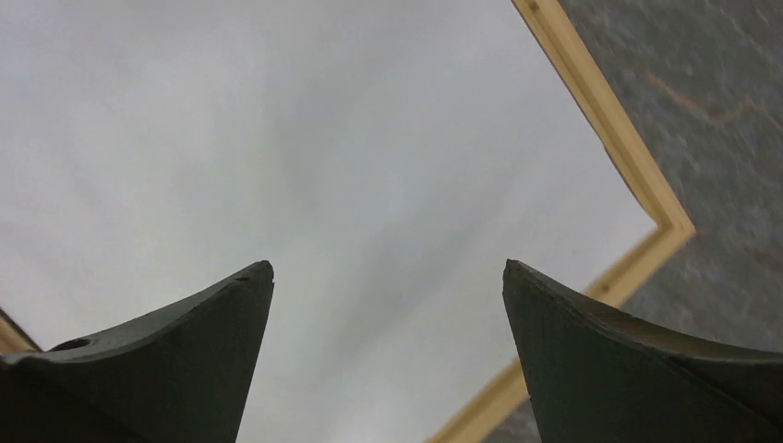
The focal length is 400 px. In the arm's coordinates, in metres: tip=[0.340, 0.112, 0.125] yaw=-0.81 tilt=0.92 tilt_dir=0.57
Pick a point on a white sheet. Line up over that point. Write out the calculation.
White sheet: at (278, 138)
Spot straight below the gripper: (346, 250)
Error right in the picture ~ -0.043 m
Error up in the picture ~ 0.071 m
Picture right, in the arm's axes = (cos(yaw), sin(yaw)) = (cos(-0.81), sin(-0.81)) = (0.689, -0.724)
Picture up, in the arm's axes = (-sin(yaw), cos(yaw)) = (0.724, 0.689)
Move = error right * picture right + error up * picture up = -0.043 * (0.689, -0.724) + 0.071 * (0.724, 0.689) = (0.022, 0.080) m
Goal = tip + move = (0.340, 0.112) + (0.022, 0.080) = (0.362, 0.192) m
Distance to move = sqrt(0.022**2 + 0.080**2) = 0.083 m
Lined up already (within 0.02 m)? 0.083 >= 0.02, so no
